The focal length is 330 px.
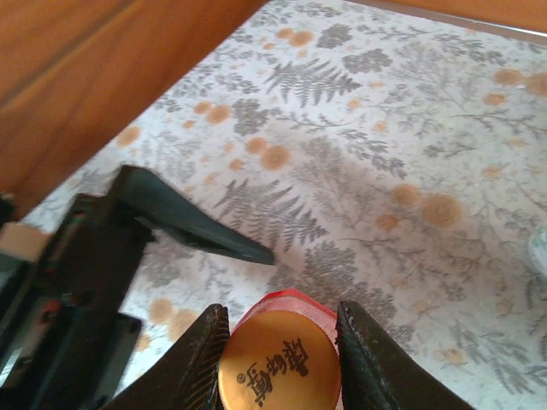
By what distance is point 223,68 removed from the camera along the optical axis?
0.59 metres

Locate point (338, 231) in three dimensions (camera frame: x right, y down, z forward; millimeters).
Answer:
(71, 25, 370)

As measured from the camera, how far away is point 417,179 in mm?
371

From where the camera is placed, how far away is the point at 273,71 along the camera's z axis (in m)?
0.54

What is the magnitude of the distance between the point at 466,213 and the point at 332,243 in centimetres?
13.9

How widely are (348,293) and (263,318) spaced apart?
266 millimetres

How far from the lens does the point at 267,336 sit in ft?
0.27

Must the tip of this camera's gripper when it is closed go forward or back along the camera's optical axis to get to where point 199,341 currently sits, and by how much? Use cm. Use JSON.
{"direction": "back", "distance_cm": 2.6}

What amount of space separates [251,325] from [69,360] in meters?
0.12

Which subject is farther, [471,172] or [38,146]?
[38,146]

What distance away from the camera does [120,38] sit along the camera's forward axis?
57.8 cm

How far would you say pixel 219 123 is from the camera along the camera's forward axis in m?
0.52

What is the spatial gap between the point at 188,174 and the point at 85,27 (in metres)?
0.31

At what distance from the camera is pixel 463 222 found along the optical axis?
1.092 ft

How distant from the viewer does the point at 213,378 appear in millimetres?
80

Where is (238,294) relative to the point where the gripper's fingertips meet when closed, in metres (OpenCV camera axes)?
(-0.042, 0.063, 0.274)

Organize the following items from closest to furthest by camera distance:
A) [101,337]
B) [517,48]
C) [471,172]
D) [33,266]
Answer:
[33,266], [101,337], [471,172], [517,48]

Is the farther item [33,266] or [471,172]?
[471,172]

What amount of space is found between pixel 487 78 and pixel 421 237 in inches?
9.21

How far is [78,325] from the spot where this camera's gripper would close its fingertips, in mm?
119

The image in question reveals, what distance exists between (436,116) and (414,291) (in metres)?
0.22

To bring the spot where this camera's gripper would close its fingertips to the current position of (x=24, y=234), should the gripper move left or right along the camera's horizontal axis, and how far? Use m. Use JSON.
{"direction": "left", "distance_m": 0.096}

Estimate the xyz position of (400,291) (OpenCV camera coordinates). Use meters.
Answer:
(0.121, 0.080, 0.319)

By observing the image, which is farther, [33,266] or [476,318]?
[476,318]

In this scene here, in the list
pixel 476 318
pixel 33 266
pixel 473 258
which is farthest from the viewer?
pixel 473 258

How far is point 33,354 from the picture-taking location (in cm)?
14.5

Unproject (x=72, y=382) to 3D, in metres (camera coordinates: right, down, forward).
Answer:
(-0.098, 0.084, 0.159)
